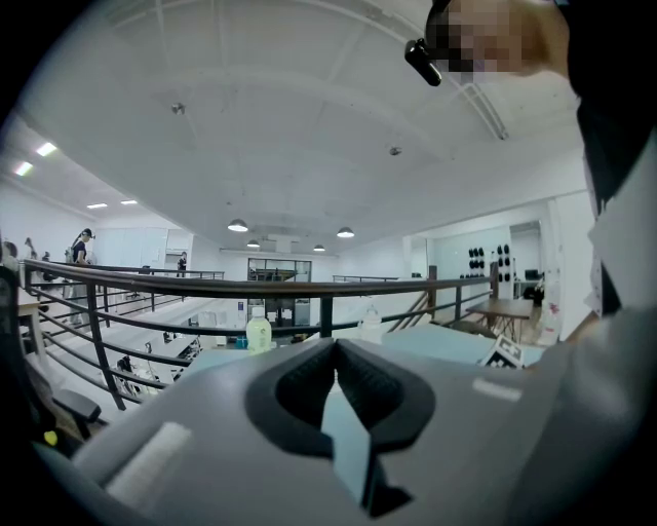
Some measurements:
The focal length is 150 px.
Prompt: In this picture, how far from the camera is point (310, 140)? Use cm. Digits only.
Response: 264.0

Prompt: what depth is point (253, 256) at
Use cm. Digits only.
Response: 693.5

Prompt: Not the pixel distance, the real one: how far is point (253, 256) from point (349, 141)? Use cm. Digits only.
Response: 635.5

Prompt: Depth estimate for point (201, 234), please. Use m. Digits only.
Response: 4.720

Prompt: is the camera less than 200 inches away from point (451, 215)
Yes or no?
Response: Yes

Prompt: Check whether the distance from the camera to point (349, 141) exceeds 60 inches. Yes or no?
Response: Yes

